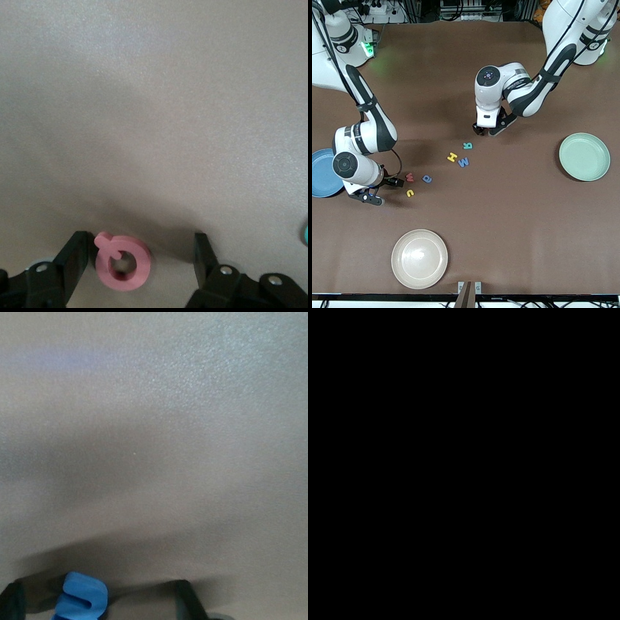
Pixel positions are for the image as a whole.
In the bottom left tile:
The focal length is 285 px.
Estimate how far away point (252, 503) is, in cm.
13.5
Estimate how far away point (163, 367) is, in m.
0.121
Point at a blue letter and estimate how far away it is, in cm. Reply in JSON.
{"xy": [77, 610], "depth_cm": 14.2}
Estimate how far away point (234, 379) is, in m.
0.121
